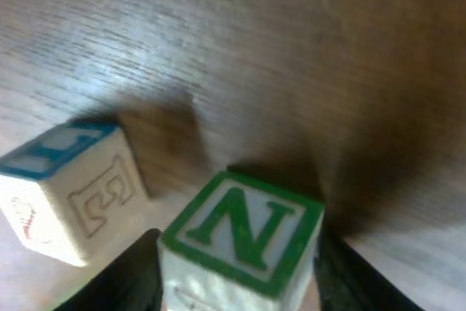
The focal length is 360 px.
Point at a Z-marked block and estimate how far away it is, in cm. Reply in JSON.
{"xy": [238, 245], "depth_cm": 8.3}
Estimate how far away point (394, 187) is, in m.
0.08
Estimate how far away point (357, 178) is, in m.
0.08
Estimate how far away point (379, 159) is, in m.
0.08
